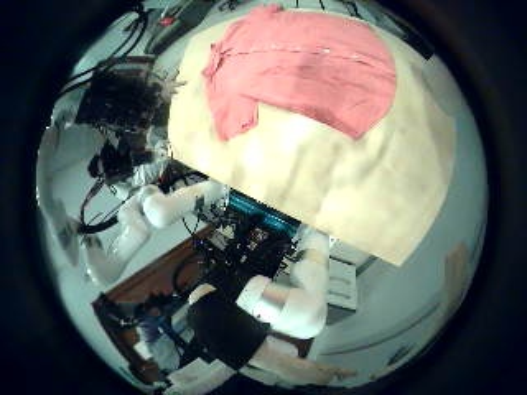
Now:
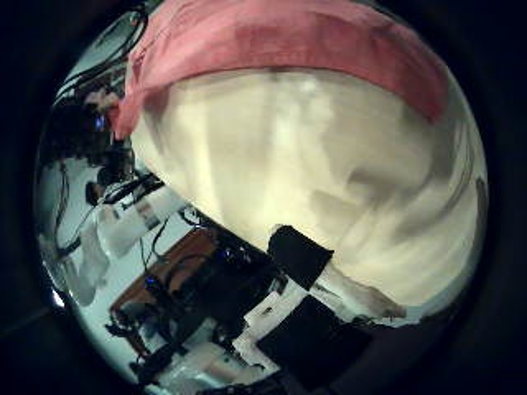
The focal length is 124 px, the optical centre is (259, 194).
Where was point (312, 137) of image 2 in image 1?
[317, 158]
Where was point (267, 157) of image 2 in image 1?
[301, 164]
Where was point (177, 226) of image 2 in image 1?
[176, 231]
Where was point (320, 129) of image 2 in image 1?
[319, 156]
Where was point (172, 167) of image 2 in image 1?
[232, 165]
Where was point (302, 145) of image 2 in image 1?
[313, 160]
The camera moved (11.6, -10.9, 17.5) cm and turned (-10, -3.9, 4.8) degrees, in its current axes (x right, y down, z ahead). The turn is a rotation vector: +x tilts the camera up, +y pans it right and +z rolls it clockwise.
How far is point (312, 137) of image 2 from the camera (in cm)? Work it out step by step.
Same point in image 1: (317, 158)
Lens distortion: too large to triangulate
Estimated depth: about 8.7 cm
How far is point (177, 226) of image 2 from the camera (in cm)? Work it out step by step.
Same point in image 1: (176, 231)
Lens distortion: too large to triangulate
Estimated depth: about 159.2 cm
